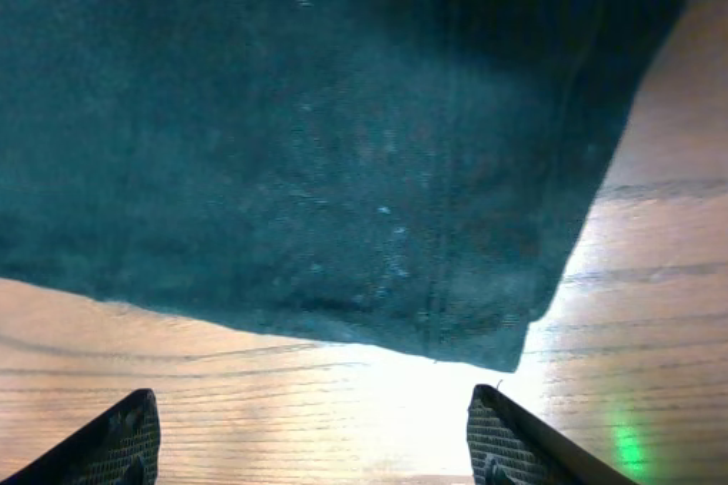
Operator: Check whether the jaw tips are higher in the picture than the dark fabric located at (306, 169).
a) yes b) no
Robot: b) no
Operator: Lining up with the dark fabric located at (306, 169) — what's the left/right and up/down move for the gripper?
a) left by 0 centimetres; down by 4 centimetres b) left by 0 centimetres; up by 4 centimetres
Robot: b) left by 0 centimetres; up by 4 centimetres
